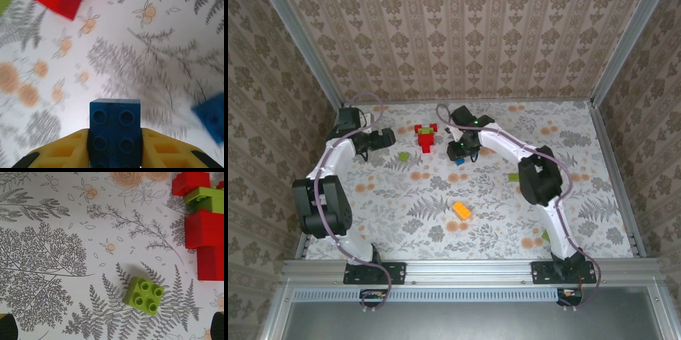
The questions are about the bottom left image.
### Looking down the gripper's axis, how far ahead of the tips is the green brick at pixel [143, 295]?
Roughly 9.7 centimetres.

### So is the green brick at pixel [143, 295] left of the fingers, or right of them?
Right.

